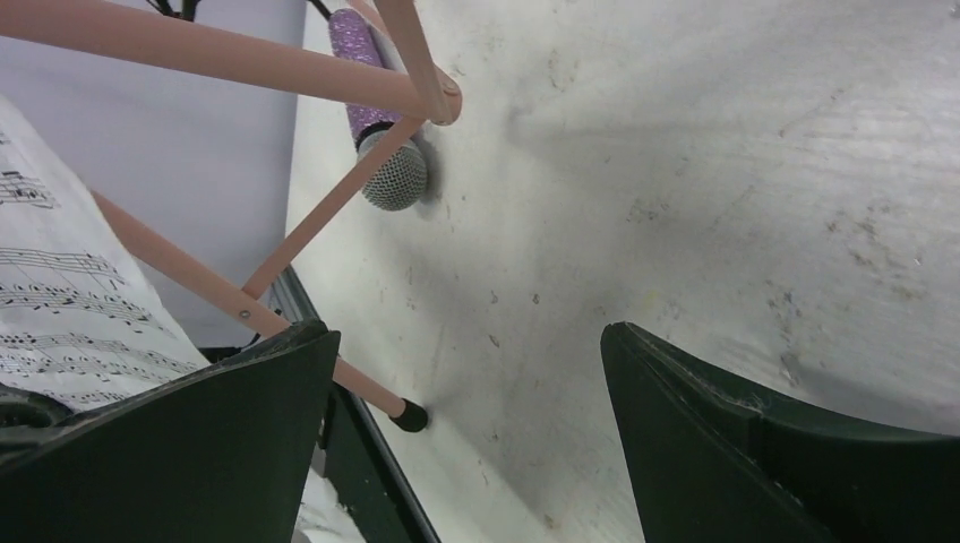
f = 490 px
If the gripper were to line up with the microphone, would it shift left or right?
left

Would the hand remain short of the microphone following a 200 mm forward move along its axis?
No.

